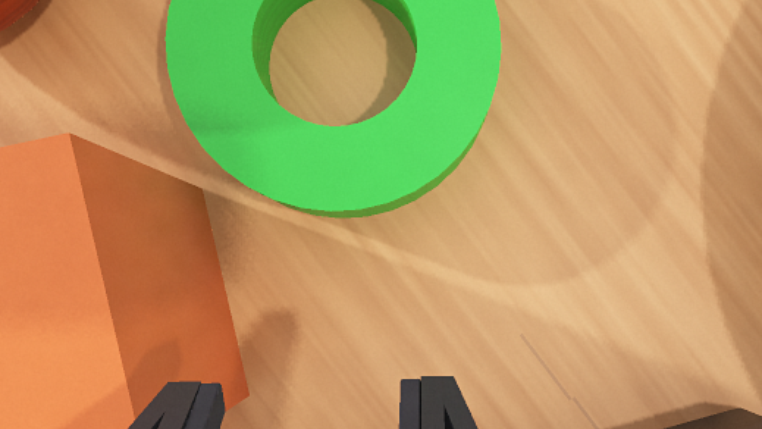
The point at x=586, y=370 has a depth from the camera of 187 mm.
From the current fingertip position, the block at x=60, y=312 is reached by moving 35 mm to the left, 1 mm up and 17 mm forward.
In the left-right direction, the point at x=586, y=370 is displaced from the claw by 48 mm to the right.
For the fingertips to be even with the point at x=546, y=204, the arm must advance 88 mm.
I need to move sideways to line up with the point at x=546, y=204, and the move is 40 mm to the right.
